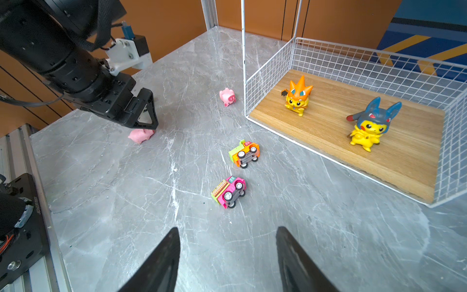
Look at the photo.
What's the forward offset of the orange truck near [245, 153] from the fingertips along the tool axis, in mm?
~176 mm.
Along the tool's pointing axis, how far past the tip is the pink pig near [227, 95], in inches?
~12.2 in.
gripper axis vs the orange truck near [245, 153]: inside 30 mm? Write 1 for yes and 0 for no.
0
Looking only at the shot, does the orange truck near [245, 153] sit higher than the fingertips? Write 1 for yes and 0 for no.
1.
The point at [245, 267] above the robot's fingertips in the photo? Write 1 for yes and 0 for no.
0.
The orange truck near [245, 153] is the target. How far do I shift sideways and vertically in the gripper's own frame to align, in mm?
Right: 33 mm and down: 55 mm.
